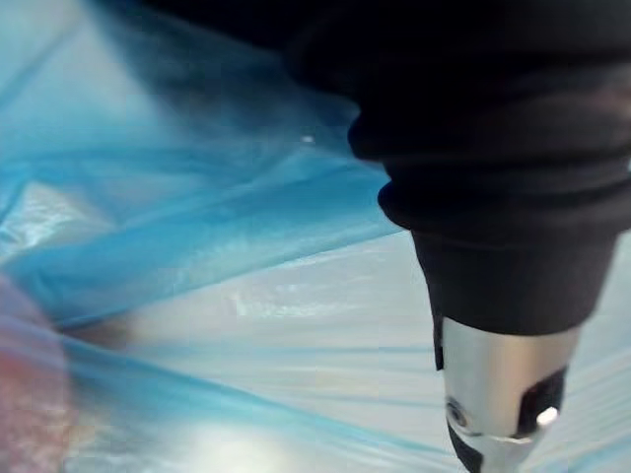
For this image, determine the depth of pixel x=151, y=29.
16.4 cm
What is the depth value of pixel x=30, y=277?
18.7 cm
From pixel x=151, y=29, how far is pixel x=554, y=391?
32.8 cm
